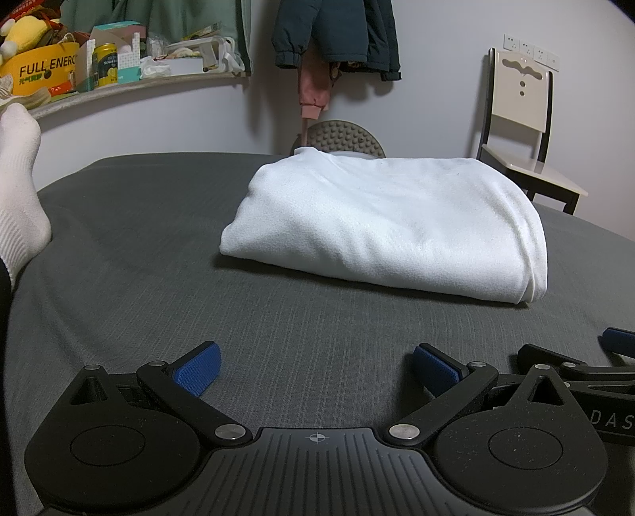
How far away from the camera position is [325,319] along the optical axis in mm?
164

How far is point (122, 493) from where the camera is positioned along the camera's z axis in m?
0.034

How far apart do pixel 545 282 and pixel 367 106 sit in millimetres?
1348

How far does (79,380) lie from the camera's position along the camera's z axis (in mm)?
71

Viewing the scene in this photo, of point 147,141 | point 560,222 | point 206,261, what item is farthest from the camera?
point 147,141

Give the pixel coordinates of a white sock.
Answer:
(18, 191)

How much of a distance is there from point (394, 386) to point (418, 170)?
0.193m

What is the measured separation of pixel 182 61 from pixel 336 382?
36.65 inches

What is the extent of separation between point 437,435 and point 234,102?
117.1 cm

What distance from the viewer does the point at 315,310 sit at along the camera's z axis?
6.61 inches

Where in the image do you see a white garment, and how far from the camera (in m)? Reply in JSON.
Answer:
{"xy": [380, 226], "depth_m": 0.180}

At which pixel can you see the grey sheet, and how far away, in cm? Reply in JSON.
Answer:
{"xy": [158, 277], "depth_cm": 18.8}

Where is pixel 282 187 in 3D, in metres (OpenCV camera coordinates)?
(-0.022, -0.059, 0.192)

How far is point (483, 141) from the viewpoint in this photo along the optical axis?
3.545ft

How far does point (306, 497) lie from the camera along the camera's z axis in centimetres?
4.2

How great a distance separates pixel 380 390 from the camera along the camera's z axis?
0.422 feet

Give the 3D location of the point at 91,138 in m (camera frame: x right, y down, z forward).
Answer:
(-0.477, -0.293, 0.452)

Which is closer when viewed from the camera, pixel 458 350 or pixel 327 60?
pixel 458 350

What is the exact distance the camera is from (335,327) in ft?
0.521

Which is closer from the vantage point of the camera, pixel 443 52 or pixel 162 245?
pixel 162 245

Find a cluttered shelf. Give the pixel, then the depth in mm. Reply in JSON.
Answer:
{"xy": [131, 89], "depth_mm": 490}
